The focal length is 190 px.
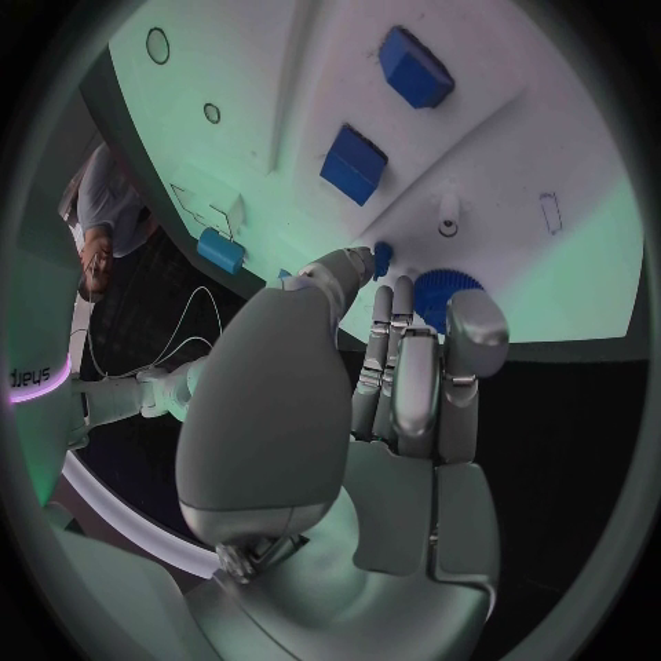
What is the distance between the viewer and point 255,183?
0.382ft

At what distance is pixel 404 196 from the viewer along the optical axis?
0.274 feet

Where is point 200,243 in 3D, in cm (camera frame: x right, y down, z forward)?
(-17.1, -9.1, 19.6)

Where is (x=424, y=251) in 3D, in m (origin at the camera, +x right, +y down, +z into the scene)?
(0.059, -0.041, 0.107)

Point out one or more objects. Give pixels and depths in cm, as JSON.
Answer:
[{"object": "blue gear", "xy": [444, 294], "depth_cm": 10.9}]

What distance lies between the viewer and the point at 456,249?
0.09 meters

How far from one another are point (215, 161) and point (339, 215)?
10.6 centimetres

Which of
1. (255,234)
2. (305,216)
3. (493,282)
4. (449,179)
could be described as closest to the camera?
(449,179)

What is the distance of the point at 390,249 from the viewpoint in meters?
0.12

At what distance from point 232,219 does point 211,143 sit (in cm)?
5.9

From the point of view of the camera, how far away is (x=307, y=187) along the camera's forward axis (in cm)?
9.7

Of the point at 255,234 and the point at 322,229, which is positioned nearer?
the point at 322,229

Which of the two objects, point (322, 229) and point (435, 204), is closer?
point (435, 204)

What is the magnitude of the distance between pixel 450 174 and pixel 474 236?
0.03 metres

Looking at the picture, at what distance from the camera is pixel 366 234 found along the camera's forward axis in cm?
11.9

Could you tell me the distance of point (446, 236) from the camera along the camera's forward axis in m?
0.07

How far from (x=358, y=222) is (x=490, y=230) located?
0.247 feet

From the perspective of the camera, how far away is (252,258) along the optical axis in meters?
0.24
